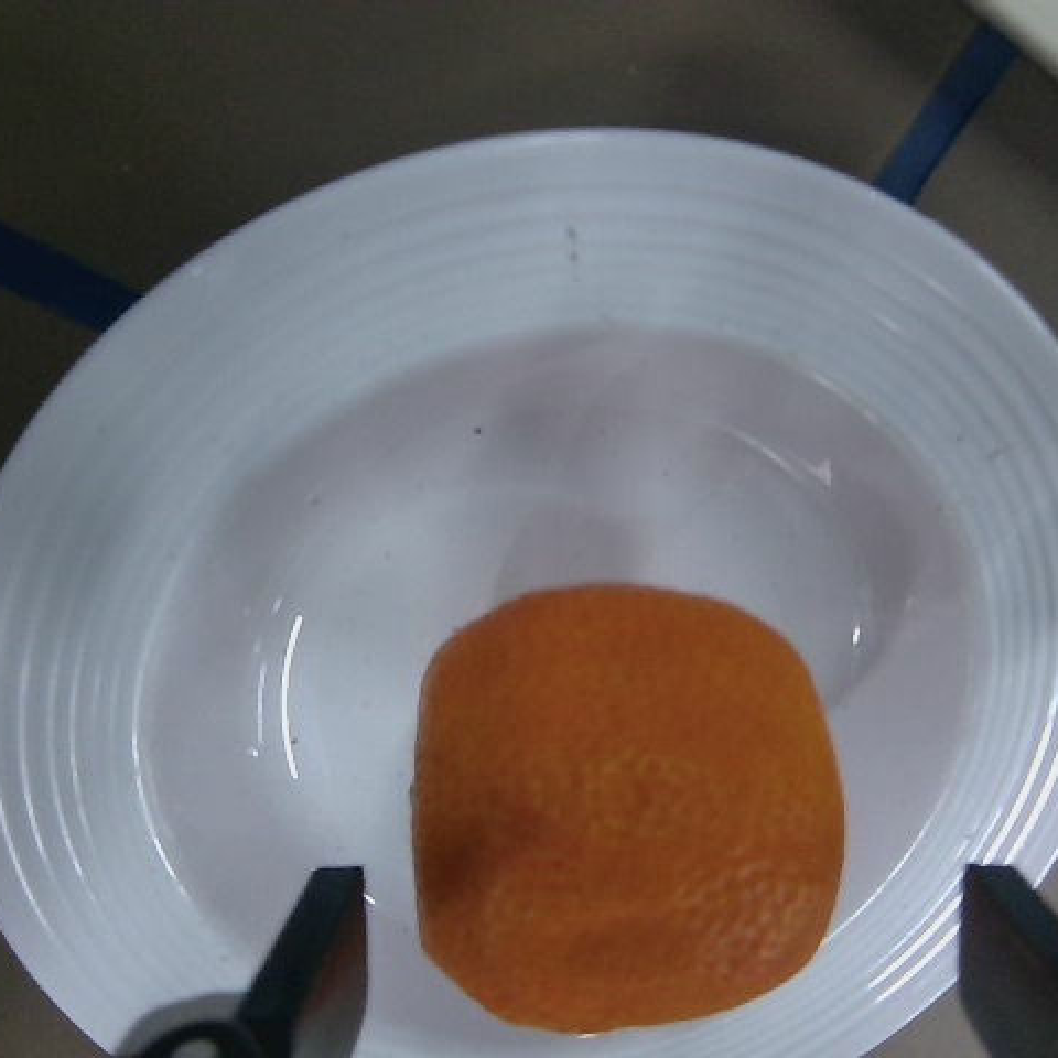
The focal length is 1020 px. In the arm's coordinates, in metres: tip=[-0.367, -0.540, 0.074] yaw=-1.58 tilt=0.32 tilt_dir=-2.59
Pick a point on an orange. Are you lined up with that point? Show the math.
Orange: at (624, 807)
Where the gripper would land: (651, 892)
Offset right in the picture ≈ -0.003 m
Offset up in the picture ≈ 0.011 m
Picture right, in the arm's axes = (cos(yaw), sin(yaw)) = (cos(-1.58), sin(-1.58)) = (-0.009, -1.000)
Picture up, in the arm's axes = (-sin(yaw), cos(yaw)) = (1.000, -0.009)
Move = offset right · picture right + offset up · picture up = -0.003 · (-0.009, -1.000) + 0.011 · (1.000, -0.009) = (0.011, 0.003) m
Target = tip + move = (-0.367, -0.540) + (0.011, 0.003) = (-0.356, -0.537) m
Length of the move = √(0.011² + 0.003²) = 0.011 m
Lined up (within 0.02 m)? 0.011 < 0.02, so yes
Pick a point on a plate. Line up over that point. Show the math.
Plate: at (109, 508)
Where the gripper would land: (651, 892)
Offset right in the picture ≈ -0.083 m
Offset up in the picture ≈ 0.055 m
Picture right, in the arm's axes = (cos(yaw), sin(yaw)) = (cos(-1.58), sin(-1.58)) = (-0.009, -1.000)
Picture up, in the arm's axes = (-sin(yaw), cos(yaw)) = (1.000, -0.009)
Move = offset right · picture right + offset up · picture up = -0.083 · (-0.009, -1.000) + 0.055 · (1.000, -0.009) = (0.056, 0.083) m
Target = tip + move = (-0.367, -0.540) + (0.056, 0.083) = (-0.311, -0.457) m
Length of the move = √(0.056² + 0.083²) = 0.100 m
Already lined up (within 0.02 m)? 0.100 ≥ 0.02, so no
